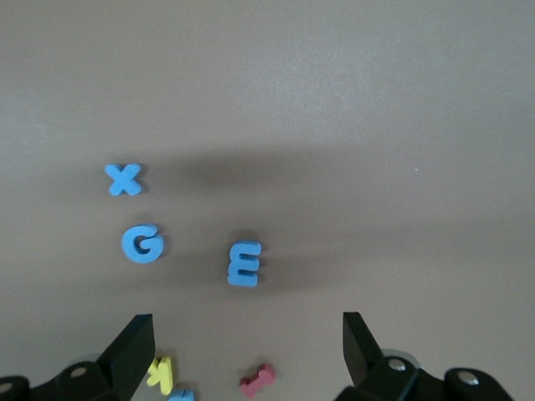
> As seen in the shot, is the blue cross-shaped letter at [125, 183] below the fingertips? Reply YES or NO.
NO.
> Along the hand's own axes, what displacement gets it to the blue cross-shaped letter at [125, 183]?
Left by 3.9 inches, up by 2.5 inches, forward by 3.6 inches.
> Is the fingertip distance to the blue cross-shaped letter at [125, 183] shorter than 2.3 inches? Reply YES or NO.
NO.
